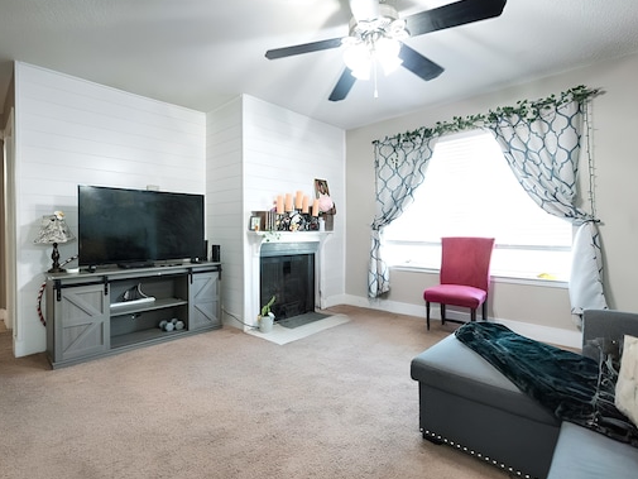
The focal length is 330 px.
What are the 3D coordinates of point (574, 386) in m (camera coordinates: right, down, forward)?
(1.09, 0.63, 1.58)

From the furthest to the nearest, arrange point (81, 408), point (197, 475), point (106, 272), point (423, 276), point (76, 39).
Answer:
point (423, 276), point (106, 272), point (76, 39), point (81, 408), point (197, 475)

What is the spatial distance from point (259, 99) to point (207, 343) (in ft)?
8.98

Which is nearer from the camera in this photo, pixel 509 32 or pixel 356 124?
pixel 509 32

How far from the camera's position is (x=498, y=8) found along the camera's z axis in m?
1.73

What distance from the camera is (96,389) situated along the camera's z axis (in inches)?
88.7

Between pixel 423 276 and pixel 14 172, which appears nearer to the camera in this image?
pixel 14 172

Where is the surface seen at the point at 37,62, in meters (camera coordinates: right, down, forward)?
(-2.49, -1.56, 2.67)

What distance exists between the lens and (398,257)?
183 inches

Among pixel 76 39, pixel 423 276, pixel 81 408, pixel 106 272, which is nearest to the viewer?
pixel 81 408

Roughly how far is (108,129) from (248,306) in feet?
7.91

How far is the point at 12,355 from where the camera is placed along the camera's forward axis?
2785 mm

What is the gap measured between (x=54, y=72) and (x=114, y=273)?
77.6 inches

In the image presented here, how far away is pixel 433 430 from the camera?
1.84 metres

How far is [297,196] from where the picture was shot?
410 centimetres

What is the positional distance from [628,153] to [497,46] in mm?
1527

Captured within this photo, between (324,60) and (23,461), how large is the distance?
3.34 m

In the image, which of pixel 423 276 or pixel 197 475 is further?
pixel 423 276

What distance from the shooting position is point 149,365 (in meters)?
2.69

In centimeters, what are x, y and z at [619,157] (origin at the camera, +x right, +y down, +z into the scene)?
(265, -74, 322)

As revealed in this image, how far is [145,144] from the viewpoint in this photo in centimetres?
356

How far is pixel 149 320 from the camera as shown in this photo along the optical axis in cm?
352

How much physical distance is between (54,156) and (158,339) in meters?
2.02
